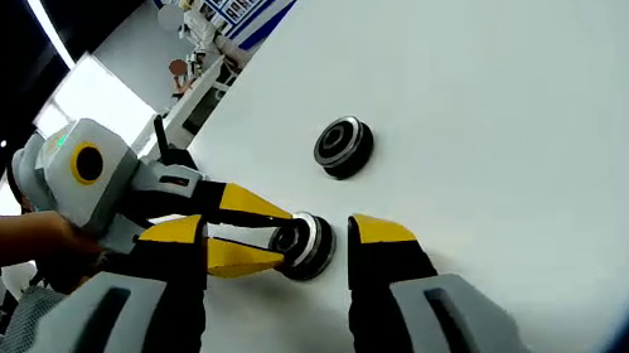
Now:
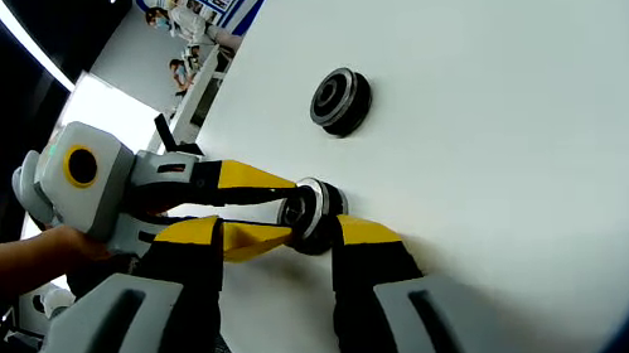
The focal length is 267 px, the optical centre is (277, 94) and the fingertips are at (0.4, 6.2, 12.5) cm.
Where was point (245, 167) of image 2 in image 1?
[247, 192]
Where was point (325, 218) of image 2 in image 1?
[317, 249]
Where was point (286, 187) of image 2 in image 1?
[283, 217]
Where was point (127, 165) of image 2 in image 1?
[130, 169]
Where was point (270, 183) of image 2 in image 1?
[269, 211]
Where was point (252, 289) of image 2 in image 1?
[237, 309]
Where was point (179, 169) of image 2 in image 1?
[182, 183]
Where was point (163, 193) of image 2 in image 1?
[161, 201]
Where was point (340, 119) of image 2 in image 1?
[343, 163]
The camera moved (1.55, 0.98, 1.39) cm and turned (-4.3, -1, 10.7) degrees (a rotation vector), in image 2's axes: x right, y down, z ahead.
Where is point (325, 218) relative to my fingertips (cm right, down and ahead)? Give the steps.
Match in image 1: (317, 249)
Lens distortion: too large to triangulate
Depth ≈ 11.9 cm
Right of the camera ≈ 2.4 cm
Down from the camera ≈ 6.1 cm
From the fingertips = (right, down, depth) − fingertips = (2.4, 6.1, 11.9) − (0.4, 6.2, 12.5) = (2.0, -0.1, -0.6) cm
Between the fingers? yes
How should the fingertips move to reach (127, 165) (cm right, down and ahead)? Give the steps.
Match in image 1: (130, 169)
Lens distortion: too large to triangulate
Depth ≈ 16.8 cm
Right of the camera ≈ -10.9 cm
Down from the camera ≈ 5.2 cm
From the fingertips = (right, down, depth) − fingertips = (-10.9, 5.2, 16.8) − (0.4, 6.2, 12.5) = (-11.3, -1.0, 4.3) cm
Between the fingers? no
